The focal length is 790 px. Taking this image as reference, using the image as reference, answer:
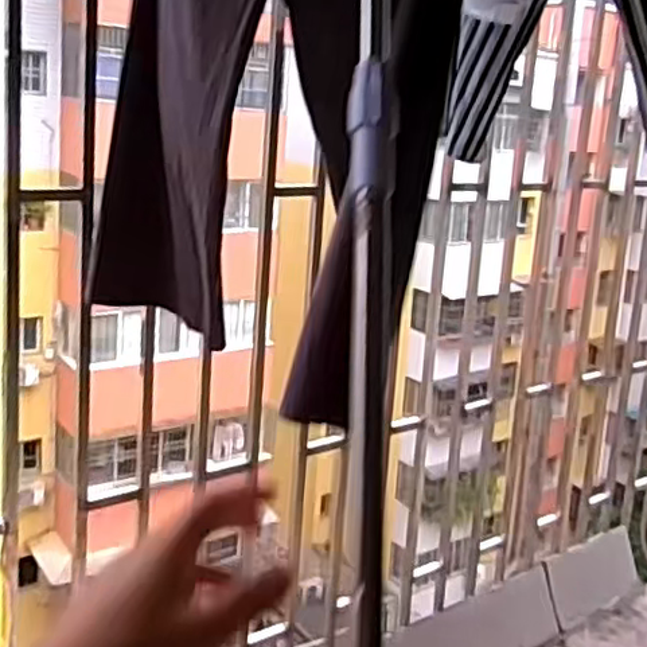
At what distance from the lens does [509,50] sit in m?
1.506

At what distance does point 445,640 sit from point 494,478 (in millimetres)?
448

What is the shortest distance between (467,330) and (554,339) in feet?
1.515

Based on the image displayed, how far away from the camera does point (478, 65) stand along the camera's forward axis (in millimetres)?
1524

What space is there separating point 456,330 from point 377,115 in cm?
157.9

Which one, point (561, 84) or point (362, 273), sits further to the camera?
point (561, 84)

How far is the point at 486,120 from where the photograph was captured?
1575mm

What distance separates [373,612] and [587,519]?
230.2 centimetres

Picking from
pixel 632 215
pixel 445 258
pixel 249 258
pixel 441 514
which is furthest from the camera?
pixel 632 215

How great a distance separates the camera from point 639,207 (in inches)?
93.99

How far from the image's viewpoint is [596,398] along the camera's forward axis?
257.0 centimetres

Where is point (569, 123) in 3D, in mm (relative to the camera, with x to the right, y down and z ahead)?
(673, -551, 2116)

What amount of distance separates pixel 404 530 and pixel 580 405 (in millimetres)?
753

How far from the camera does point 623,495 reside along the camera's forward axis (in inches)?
106.22

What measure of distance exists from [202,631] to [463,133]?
139.3cm

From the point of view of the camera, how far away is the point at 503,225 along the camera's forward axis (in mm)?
2099

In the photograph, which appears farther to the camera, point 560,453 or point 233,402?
point 560,453

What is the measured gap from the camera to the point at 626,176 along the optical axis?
235.0 centimetres

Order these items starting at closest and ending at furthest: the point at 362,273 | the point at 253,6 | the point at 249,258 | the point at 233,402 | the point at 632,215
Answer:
the point at 362,273
the point at 253,6
the point at 249,258
the point at 233,402
the point at 632,215

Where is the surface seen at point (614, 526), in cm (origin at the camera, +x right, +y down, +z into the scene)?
(92.9, 63.4, 263.1)

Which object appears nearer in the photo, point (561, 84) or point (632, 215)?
point (561, 84)

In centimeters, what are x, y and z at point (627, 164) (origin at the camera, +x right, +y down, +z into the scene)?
(92.3, -48.7, 236.7)

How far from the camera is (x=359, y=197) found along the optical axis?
1.730 ft
